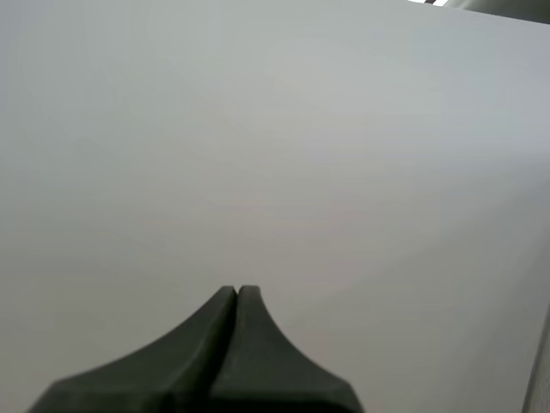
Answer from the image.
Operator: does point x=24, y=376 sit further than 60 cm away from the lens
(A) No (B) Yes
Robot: A
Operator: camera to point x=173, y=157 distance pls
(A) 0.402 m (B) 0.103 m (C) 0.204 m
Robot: A
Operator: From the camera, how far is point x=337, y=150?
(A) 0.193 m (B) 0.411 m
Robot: B
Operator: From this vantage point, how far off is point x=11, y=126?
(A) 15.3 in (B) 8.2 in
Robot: A
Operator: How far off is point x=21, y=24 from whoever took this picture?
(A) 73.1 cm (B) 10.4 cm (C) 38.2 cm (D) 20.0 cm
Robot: C
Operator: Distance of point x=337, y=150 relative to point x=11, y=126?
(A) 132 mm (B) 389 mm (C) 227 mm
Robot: B
